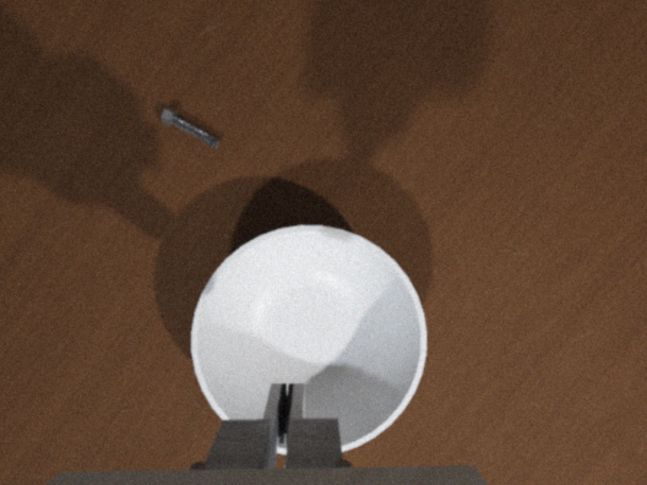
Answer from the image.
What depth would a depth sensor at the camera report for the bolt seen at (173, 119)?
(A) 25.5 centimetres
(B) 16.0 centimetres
(A)
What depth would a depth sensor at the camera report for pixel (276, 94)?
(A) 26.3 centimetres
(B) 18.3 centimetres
(A)
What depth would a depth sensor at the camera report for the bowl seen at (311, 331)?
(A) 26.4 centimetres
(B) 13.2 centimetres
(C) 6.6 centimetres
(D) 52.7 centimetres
(A)
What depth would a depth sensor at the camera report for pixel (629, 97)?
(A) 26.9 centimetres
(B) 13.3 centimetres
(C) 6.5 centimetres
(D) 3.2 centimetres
(A)
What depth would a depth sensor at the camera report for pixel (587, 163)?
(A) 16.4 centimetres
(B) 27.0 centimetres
(B)
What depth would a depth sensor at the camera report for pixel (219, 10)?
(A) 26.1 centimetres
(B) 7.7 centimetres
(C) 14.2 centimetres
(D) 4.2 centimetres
(A)
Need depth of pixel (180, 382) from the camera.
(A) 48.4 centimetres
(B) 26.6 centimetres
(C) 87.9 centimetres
(B)
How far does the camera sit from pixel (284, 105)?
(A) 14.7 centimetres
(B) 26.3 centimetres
(B)
